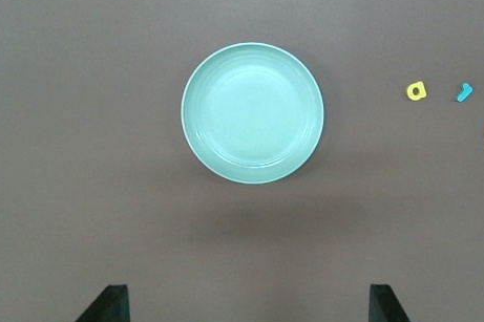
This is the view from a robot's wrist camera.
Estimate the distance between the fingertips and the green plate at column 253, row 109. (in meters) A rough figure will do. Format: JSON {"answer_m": 0.43}
